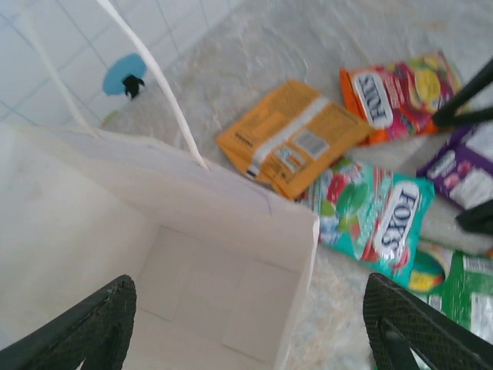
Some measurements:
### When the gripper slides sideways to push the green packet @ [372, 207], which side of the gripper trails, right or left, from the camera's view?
left

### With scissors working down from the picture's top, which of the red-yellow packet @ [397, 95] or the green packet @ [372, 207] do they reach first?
the red-yellow packet

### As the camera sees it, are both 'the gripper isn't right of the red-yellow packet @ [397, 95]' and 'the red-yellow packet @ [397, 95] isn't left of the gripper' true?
yes

